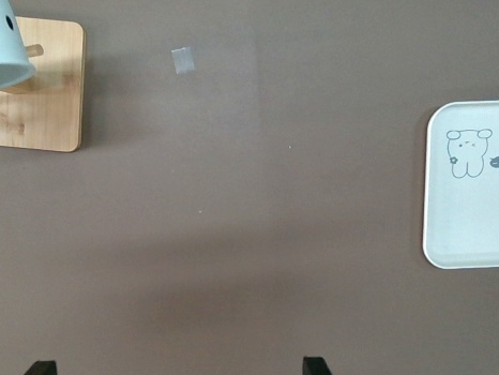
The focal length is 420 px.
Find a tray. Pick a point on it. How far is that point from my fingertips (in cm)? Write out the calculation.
Where the fingertips would meet: pixel (182, 368), depth: about 16.4 cm
Tray: pixel (487, 147), depth: about 53.7 cm
Ahead = object depth - fingertip depth = 53.7 - 16.4 = 37.3 cm
Right of the fingertips: about 37.5 cm
Down from the fingertips: about -14.6 cm
Straight-line distance = sqrt(ahead^2 + right^2 + down^2) = sqrt(37.3^2 + 37.5^2 + (-14.6)^2) = 54.9 cm
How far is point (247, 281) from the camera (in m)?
0.566
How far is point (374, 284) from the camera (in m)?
0.567
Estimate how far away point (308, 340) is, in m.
0.579
